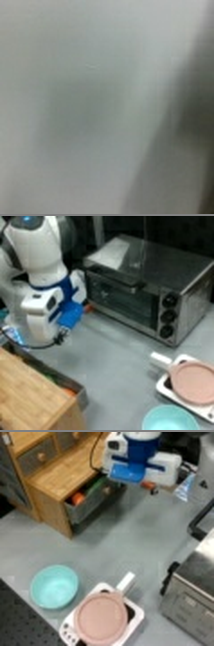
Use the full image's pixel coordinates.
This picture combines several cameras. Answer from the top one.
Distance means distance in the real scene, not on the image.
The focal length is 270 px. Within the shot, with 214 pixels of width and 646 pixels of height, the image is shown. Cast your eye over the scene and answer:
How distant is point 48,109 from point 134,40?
9.3 cm

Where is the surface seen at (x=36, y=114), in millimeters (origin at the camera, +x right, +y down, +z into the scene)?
(-69, 0, 236)

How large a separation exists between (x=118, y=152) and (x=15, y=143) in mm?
94

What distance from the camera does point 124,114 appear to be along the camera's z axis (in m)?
0.24

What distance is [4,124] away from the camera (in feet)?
0.79

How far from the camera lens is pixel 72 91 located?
229 millimetres

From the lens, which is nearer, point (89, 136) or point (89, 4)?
point (89, 4)

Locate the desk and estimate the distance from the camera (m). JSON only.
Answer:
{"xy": [89, 111], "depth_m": 0.235}

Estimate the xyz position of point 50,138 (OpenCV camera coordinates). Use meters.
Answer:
(-0.058, 0.021, 0.244)

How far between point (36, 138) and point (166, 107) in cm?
11.9

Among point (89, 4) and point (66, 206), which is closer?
point (89, 4)

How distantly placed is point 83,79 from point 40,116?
51 millimetres

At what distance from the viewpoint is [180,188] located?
0.26 meters

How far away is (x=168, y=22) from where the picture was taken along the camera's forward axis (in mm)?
212

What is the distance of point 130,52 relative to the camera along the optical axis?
218 millimetres

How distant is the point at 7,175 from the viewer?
0.26 m

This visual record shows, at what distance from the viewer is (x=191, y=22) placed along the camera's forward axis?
21.2 cm
